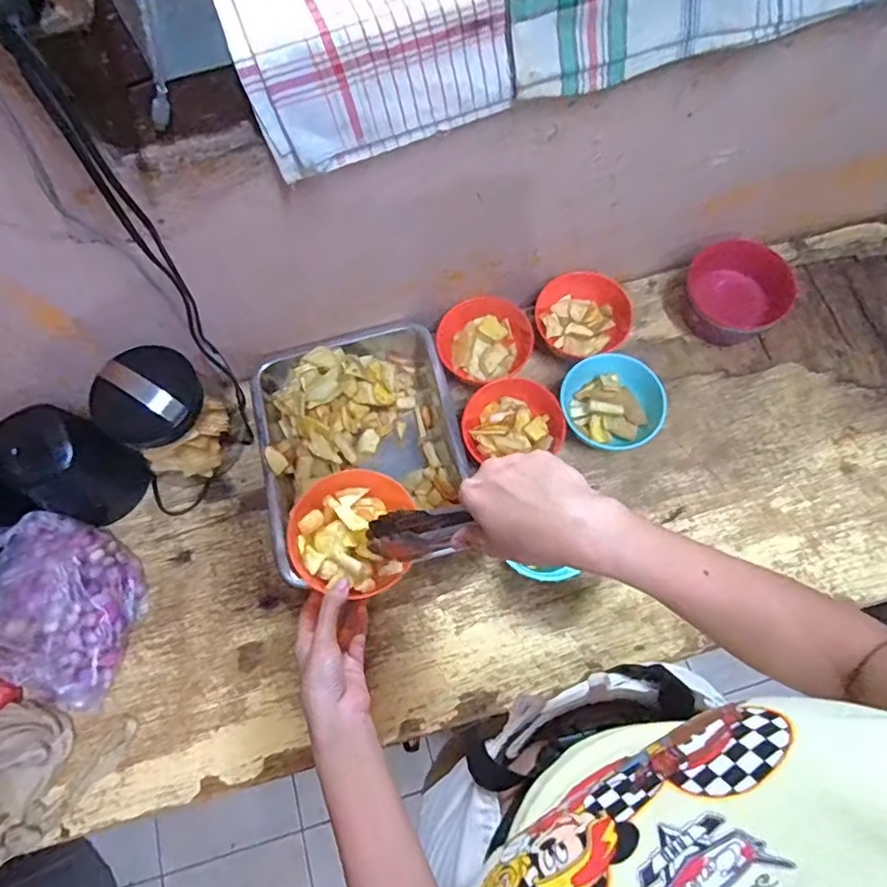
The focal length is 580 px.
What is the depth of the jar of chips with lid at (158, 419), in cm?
62.6
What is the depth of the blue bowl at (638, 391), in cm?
66.1
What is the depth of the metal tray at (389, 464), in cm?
65.8
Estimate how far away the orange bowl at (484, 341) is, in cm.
69.9
